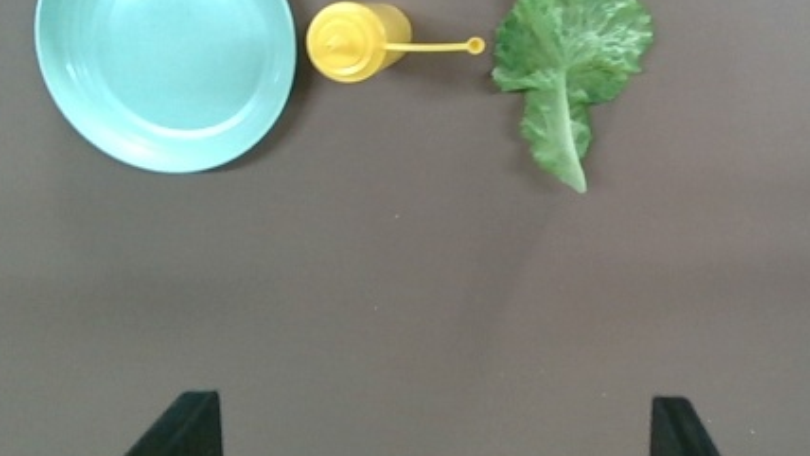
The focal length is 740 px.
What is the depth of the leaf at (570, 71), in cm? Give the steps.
Real size ≈ 10.6 cm
Endpoints: (495, 37), (618, 93)
Size in the image = √((618 − 495)² + (93 − 37)²) = 135 px
Distance from the camera = focal length × real size ÷ size in the image = 740 × 10.6 ÷ 135 = 58.1 cm
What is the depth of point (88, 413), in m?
0.640
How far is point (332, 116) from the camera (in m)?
0.588
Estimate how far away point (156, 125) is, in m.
0.582
